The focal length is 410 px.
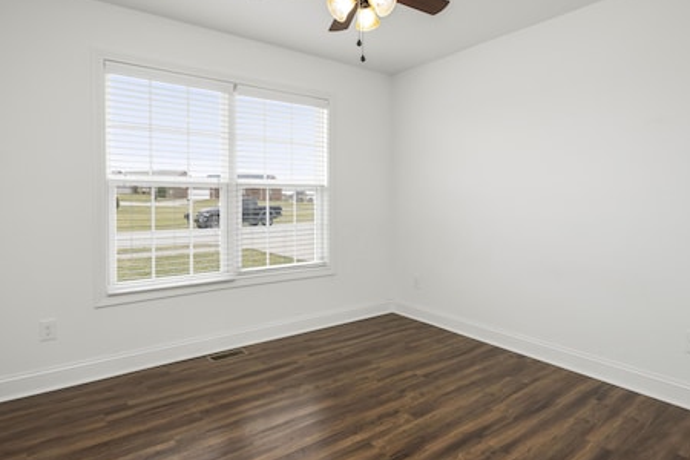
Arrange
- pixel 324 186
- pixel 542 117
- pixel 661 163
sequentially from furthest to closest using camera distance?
pixel 324 186 > pixel 542 117 > pixel 661 163

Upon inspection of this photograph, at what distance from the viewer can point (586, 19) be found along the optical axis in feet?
9.84

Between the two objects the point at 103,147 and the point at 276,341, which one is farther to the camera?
the point at 276,341

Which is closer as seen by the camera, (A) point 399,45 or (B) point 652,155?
(B) point 652,155

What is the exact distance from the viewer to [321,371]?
10.2 feet

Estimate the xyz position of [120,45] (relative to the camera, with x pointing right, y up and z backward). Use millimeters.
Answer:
(-1667, 1372, -2886)

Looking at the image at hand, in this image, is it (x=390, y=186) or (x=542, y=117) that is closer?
(x=542, y=117)

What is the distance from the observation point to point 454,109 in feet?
13.2

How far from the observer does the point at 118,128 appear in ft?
9.69

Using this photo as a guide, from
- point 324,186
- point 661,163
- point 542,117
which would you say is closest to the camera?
point 661,163

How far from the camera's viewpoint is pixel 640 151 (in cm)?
282

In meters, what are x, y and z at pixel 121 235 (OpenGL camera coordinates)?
(-1.70, -0.03, -3.03)

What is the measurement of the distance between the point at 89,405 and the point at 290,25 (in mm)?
3066

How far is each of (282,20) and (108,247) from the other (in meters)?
2.19

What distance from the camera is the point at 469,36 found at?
3.52 meters

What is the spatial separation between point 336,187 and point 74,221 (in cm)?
234

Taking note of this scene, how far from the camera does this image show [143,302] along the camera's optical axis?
3108 millimetres

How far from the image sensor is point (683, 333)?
2.72m

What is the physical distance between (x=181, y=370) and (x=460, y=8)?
11.2 feet

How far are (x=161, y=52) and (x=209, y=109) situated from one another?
55 cm

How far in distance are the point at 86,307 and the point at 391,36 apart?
3230 millimetres

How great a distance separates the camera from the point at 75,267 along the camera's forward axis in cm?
282

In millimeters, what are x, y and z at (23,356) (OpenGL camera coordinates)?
(-2118, -826, -2657)
